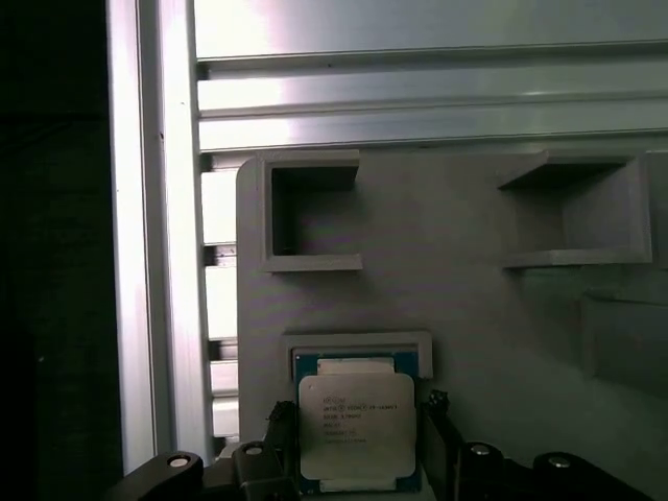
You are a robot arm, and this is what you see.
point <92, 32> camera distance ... 1.00 m
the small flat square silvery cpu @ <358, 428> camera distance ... 0.15 m
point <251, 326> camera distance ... 0.17 m
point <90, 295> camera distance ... 0.99 m
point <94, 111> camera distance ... 1.00 m
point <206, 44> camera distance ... 0.18 m
